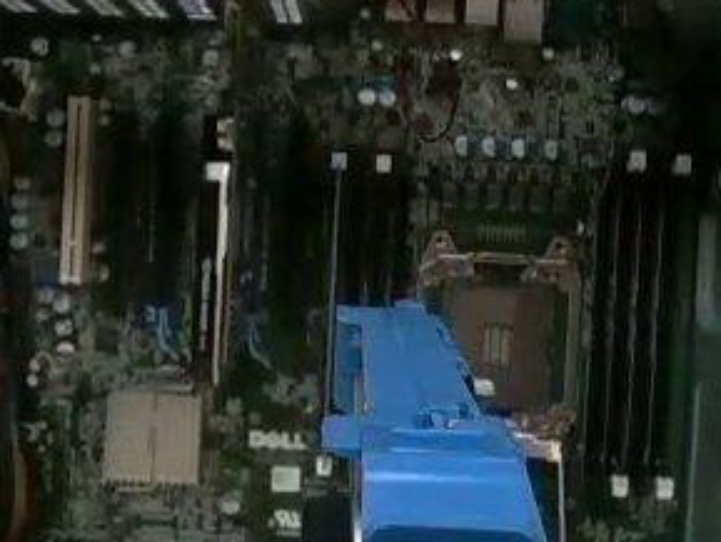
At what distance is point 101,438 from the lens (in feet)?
1.512

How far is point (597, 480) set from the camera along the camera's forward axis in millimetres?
463

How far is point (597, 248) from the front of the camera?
0.457 m

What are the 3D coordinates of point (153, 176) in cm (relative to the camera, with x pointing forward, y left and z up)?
(45.4, 9.7, 4.5)

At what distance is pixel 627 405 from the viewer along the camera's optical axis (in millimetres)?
460

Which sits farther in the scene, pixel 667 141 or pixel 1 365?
pixel 667 141

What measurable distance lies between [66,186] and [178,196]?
2.01 inches

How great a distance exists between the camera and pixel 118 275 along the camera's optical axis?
45.7cm

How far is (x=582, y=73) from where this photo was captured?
45.4cm

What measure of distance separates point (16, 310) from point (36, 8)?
0.138m

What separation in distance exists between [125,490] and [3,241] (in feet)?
0.426

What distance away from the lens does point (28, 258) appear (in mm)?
452

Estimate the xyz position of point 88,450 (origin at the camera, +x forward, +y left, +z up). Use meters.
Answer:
(0.462, 0.128, -0.084)

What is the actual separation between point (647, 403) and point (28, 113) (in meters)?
0.318

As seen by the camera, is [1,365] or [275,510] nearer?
[1,365]

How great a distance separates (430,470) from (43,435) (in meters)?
0.383

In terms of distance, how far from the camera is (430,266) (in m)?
0.457

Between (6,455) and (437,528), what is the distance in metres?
0.336

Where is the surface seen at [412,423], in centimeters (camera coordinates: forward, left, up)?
(14.1, -0.7, -2.2)

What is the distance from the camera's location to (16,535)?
404 millimetres
